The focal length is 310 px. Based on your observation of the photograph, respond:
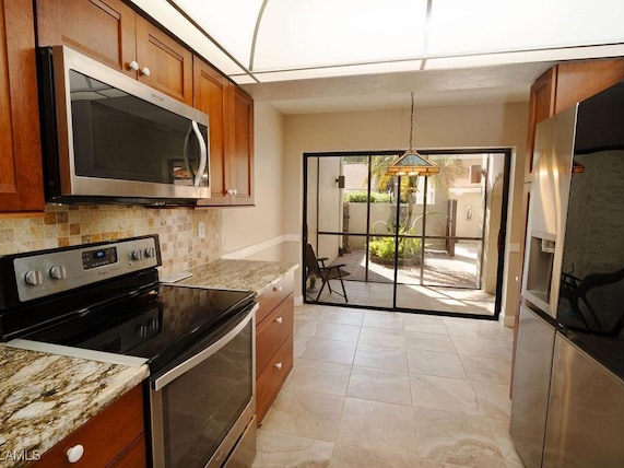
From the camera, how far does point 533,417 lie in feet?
5.01

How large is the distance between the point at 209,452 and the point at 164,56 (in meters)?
1.70

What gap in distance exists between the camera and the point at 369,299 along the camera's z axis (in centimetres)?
434

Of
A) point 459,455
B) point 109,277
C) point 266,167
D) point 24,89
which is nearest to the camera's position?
point 24,89

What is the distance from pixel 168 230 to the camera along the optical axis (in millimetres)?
1954

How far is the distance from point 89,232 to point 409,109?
333 centimetres

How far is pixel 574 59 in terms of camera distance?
1632 mm

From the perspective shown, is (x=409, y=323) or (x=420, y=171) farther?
(x=409, y=323)

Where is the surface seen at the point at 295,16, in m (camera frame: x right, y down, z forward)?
(-0.08, -1.08, 1.56)

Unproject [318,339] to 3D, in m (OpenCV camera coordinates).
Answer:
(0.07, 1.06, 3.14)

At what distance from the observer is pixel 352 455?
1.72m

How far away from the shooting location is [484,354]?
2871mm

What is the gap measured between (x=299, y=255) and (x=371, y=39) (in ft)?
9.39

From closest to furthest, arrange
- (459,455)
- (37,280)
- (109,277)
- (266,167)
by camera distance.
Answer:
(37,280) < (109,277) < (459,455) < (266,167)

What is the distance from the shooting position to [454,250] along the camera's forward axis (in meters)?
4.23

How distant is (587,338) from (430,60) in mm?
1463

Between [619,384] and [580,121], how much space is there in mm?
984

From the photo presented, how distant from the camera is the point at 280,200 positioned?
13.0 ft

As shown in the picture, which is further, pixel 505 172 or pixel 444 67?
pixel 505 172

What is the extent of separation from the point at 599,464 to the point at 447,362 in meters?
1.66

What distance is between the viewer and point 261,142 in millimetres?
3303

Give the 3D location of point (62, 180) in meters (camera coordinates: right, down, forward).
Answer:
(-0.75, -0.16, 0.95)

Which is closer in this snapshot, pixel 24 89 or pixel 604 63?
pixel 24 89
